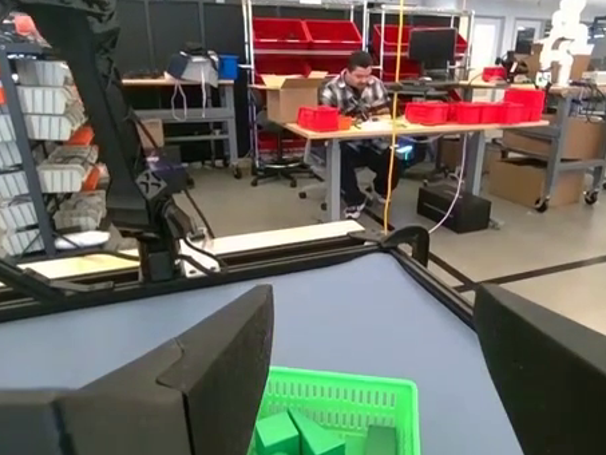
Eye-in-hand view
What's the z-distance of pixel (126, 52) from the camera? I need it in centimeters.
372.4cm
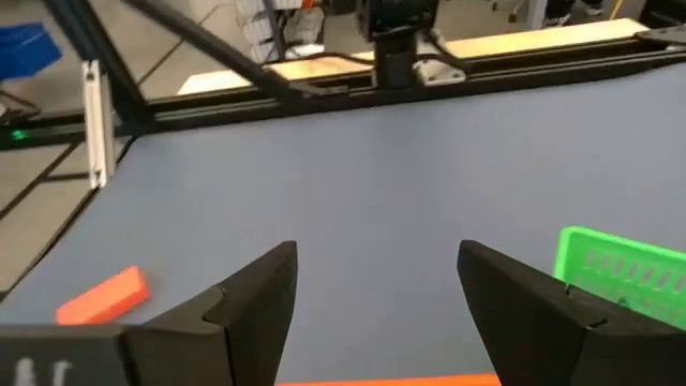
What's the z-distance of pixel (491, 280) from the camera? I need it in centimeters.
8.5cm
